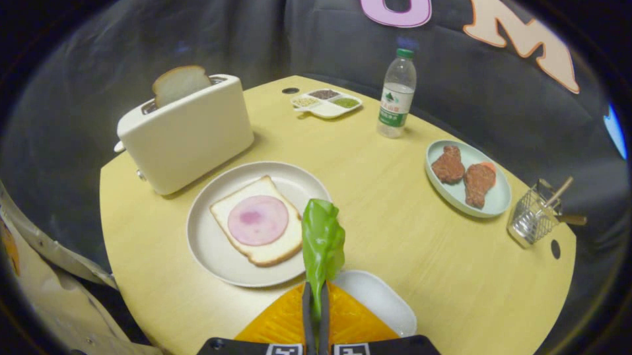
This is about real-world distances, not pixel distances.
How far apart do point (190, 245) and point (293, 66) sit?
33.99 inches

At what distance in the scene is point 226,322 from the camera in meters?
0.19

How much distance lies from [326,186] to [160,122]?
288 millimetres

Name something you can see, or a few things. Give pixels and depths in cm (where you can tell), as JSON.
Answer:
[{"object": "white tray", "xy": [383, 300]}, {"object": "plate", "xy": [208, 241], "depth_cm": 25.6}, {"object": "table", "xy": [406, 220], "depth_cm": 30.8}, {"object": "toaster", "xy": [184, 134], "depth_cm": 28.3}, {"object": "lettuce leaf", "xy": [322, 244], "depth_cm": 13.4}]

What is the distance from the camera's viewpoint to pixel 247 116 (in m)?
0.37

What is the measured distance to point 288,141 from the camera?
44.7 centimetres

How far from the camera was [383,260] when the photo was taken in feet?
0.86

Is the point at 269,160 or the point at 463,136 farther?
the point at 463,136

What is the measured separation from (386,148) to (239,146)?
0.29 metres

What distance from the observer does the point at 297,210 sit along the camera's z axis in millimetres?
288

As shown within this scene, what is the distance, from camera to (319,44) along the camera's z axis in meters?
0.66

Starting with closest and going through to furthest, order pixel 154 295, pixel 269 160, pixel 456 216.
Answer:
pixel 154 295 < pixel 456 216 < pixel 269 160

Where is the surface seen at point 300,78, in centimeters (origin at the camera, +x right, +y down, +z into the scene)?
(-5.9, -44.7, 76.1)

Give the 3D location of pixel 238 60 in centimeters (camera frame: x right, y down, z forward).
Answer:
(-31.3, -56.0, 71.9)

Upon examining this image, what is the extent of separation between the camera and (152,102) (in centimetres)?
28.1

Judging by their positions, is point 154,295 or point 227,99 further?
point 227,99

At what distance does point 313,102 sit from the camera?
0.54 meters

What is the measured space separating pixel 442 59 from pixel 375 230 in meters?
0.53
